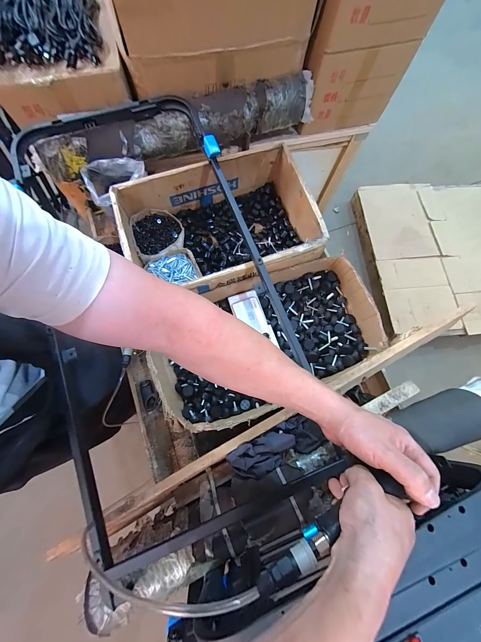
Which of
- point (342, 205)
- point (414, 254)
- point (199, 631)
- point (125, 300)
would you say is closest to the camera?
point (125, 300)

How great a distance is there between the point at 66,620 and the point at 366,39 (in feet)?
7.863

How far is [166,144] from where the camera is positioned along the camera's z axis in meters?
0.769

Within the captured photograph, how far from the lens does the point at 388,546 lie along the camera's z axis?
0.235 metres

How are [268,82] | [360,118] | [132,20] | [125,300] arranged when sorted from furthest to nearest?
[360,118] > [268,82] > [132,20] > [125,300]

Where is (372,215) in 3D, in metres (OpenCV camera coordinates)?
(0.817, -0.654, 1.554)

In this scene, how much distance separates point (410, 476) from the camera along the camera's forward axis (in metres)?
0.272

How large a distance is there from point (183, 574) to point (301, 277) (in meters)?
0.741

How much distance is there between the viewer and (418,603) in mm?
311

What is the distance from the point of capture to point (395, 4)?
65.9cm

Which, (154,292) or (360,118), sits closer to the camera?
(154,292)

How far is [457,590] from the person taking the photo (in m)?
0.319

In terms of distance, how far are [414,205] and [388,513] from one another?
1.830 m

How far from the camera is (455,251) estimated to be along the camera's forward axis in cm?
150.1

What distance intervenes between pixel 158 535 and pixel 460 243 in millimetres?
2019

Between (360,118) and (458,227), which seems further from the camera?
(458,227)

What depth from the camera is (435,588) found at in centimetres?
31.7

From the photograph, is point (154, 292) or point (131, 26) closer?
point (154, 292)

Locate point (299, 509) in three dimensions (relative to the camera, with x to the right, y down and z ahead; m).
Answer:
(0.115, 0.366, 0.488)

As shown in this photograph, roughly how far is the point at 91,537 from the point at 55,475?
1.565 metres

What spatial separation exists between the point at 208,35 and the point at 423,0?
0.580 meters

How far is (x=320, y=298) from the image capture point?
0.774 meters

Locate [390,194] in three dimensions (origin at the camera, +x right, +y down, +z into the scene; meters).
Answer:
(0.939, -0.789, 1.569)
